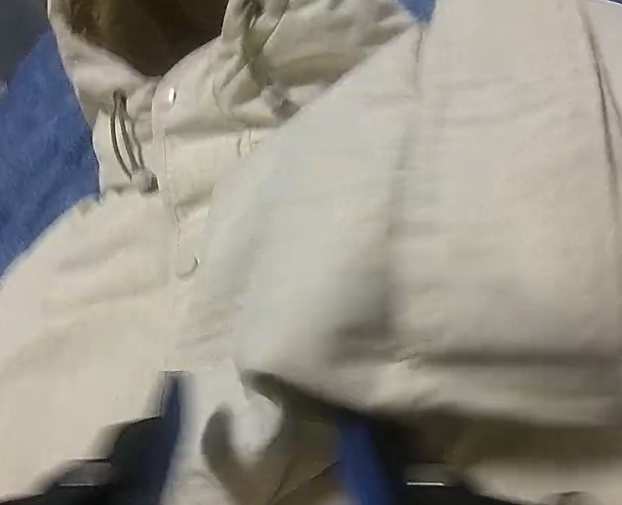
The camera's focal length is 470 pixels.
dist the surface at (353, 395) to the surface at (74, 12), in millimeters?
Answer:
389
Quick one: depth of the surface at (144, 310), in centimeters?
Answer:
25.5
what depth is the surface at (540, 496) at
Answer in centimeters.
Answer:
11.3
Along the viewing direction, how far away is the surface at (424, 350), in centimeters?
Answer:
9.8
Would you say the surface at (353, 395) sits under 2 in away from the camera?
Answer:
No.
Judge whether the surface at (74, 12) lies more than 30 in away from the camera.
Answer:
No.
